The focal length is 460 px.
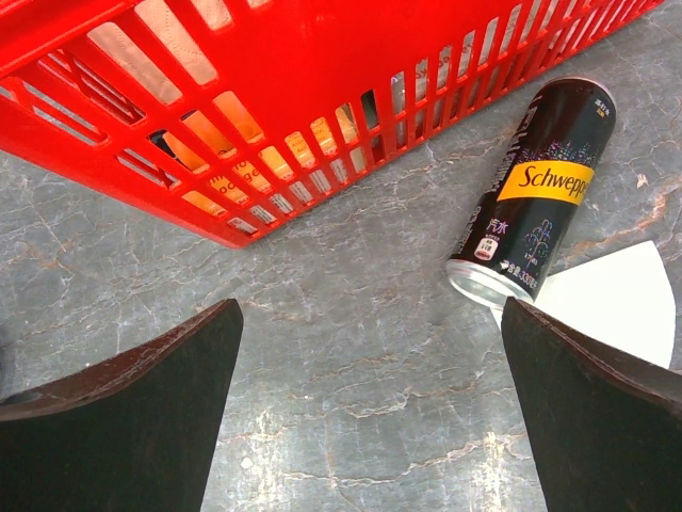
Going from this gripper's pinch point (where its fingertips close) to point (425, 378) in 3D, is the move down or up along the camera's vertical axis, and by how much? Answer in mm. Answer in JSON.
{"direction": "down", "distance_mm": 60}

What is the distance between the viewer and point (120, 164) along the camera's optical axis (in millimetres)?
192

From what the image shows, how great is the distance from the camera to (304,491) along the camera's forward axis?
0.284m

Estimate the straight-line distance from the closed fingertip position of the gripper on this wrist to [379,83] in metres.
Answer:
0.134

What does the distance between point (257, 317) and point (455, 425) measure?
0.149 meters

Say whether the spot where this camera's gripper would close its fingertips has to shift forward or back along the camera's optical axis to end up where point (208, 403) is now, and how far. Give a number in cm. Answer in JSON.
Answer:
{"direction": "back", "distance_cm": 2.6}

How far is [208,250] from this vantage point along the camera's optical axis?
1.137 ft

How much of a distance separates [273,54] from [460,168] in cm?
19.0

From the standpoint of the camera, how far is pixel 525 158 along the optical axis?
0.266 m

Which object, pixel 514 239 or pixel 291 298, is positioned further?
pixel 291 298

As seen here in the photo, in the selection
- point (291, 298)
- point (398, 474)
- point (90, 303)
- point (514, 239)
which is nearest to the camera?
point (514, 239)

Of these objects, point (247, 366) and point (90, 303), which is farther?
point (90, 303)

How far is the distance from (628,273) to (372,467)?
206 mm

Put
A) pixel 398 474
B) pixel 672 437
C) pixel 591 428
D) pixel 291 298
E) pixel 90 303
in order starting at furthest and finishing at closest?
pixel 90 303 > pixel 291 298 > pixel 398 474 > pixel 591 428 > pixel 672 437

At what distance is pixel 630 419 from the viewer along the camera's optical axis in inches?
2.83

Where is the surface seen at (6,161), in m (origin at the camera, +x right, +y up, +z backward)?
(-0.279, 0.079, -0.405)

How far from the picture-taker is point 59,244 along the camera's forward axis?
0.371m

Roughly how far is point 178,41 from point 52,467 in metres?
0.138

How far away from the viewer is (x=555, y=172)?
258 mm

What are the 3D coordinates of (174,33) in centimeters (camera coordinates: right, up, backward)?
(-5.5, 7.4, -15.6)

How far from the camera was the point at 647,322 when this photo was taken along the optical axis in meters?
0.275

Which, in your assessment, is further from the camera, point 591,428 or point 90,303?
point 90,303

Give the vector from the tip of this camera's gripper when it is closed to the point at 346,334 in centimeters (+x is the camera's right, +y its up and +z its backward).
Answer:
(-0.5, -3.5, -15.9)

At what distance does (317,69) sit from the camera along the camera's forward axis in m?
0.200

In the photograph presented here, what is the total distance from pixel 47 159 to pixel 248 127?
0.098 m

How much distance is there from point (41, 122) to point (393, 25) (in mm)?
139

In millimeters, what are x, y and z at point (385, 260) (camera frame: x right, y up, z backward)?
(31, -3, -319)
